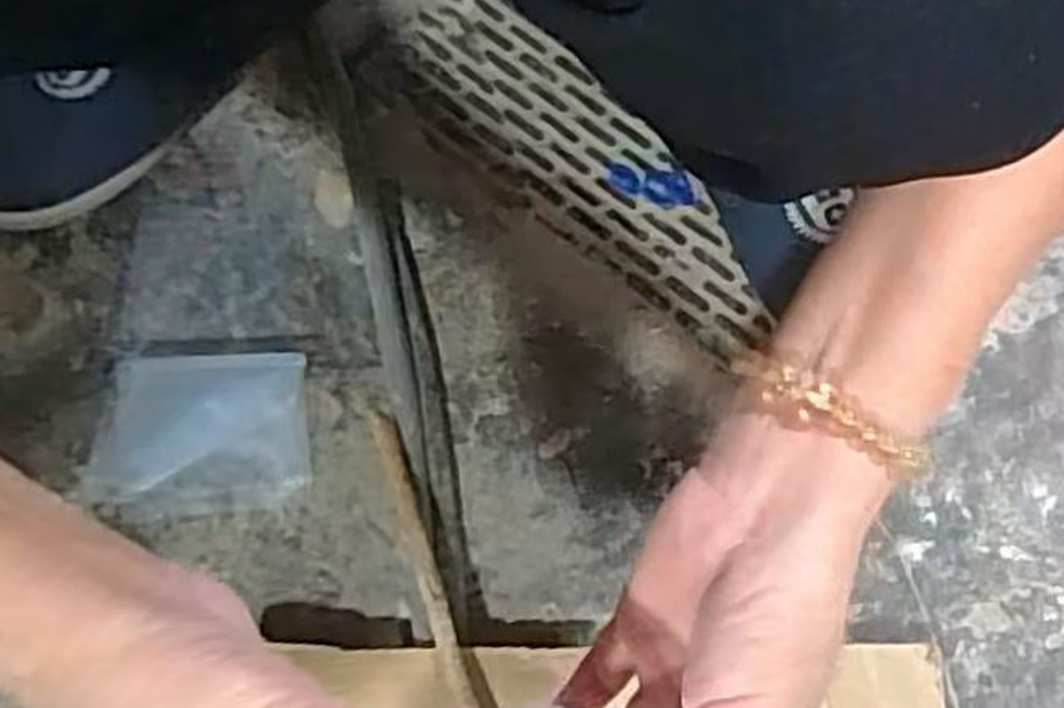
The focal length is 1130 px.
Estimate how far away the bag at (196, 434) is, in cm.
51.5
